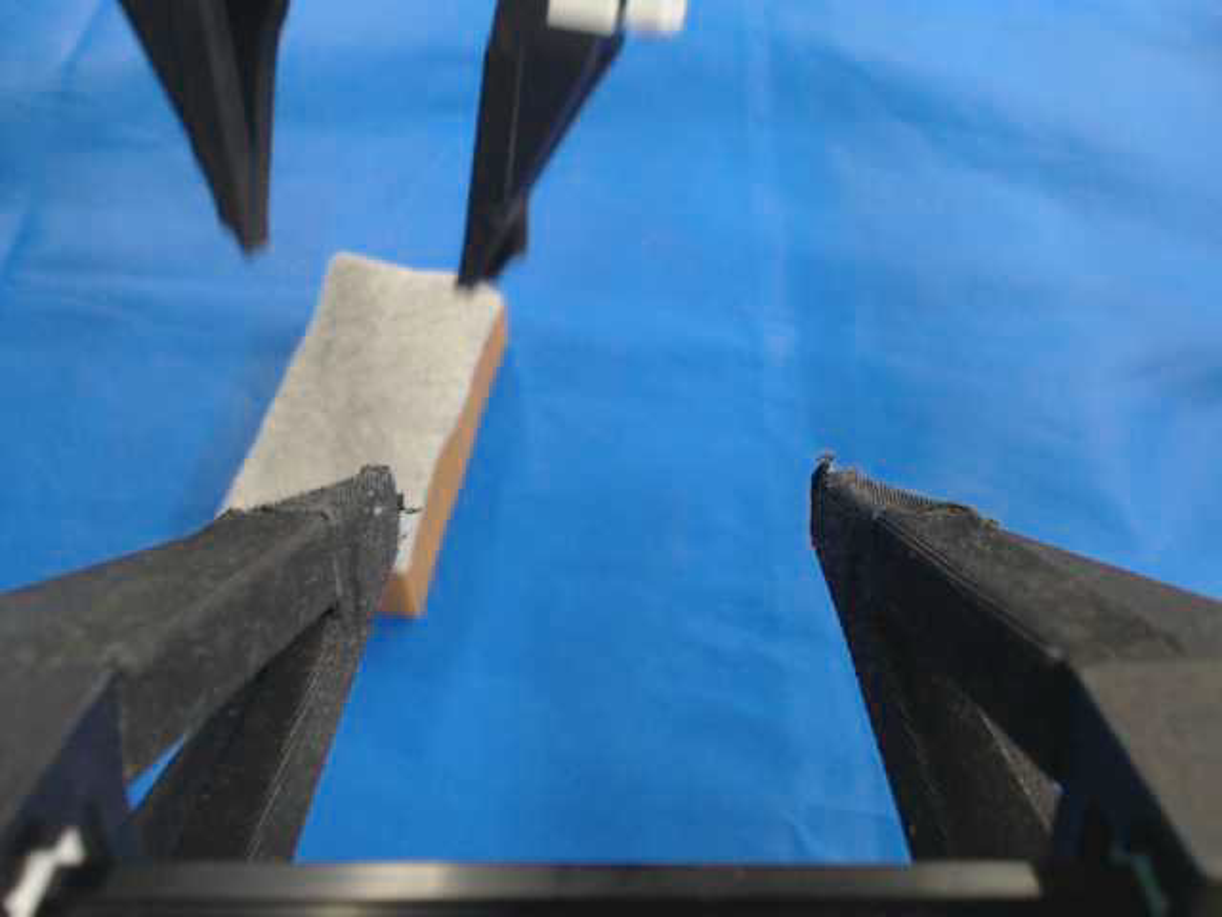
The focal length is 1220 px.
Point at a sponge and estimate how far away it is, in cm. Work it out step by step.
Pixel: (396, 362)
Edges: (274, 399), (466, 458)
Size in pixels = √((466 - 274)² + (458 - 399)²) = 201 px
Real size ≈ 5.9 cm
Distance from the camera = focal length × real size / size in pixels = 1220 × 5.9 / 201 = 35.8 cm
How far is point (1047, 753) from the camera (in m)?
0.094
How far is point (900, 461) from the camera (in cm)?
38.9
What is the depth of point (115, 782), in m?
0.091
